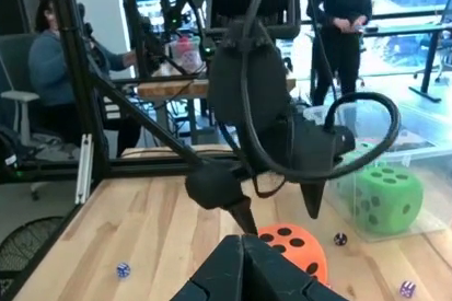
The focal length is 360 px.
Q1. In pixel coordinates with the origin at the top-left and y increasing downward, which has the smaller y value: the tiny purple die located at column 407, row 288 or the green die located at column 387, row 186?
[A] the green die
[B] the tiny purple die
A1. [A]

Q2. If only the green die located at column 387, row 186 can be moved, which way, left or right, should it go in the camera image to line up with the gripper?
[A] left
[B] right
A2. [A]

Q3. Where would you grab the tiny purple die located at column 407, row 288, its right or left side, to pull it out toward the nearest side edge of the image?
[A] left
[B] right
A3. [B]

